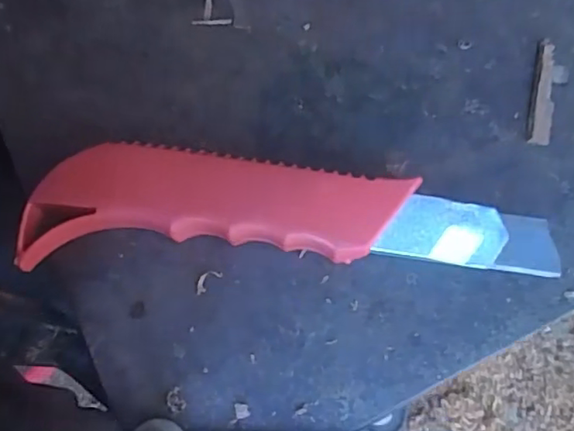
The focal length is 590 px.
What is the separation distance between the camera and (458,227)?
18.0 cm

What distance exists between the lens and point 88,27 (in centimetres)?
21.2

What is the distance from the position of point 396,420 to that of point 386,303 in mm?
731

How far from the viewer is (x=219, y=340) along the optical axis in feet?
0.597

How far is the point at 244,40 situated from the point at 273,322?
0.100 metres

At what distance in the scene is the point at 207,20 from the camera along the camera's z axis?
0.698 feet

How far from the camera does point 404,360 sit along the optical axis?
0.181 m

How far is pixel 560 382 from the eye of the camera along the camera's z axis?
0.904m

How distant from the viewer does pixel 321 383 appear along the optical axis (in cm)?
17.9

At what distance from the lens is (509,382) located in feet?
2.985

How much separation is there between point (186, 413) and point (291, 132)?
9.7 centimetres

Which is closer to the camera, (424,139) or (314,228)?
(314,228)

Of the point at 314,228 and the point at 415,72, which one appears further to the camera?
the point at 415,72

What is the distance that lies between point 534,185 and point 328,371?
0.302 feet

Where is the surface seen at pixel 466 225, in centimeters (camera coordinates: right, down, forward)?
(5.5, 0.3, 18.1)

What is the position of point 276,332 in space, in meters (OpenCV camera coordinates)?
(-0.003, 0.036, 0.183)

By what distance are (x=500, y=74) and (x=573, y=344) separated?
83.5 centimetres

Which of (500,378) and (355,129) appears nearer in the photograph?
(355,129)

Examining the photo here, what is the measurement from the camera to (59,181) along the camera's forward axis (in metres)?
0.182

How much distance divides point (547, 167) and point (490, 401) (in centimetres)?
78.7

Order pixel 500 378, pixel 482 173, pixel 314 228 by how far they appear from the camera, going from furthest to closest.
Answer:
pixel 500 378
pixel 482 173
pixel 314 228

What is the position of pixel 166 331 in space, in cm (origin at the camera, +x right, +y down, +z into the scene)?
(-3.7, 3.6, 18.2)

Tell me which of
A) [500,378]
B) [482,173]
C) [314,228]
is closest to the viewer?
[314,228]
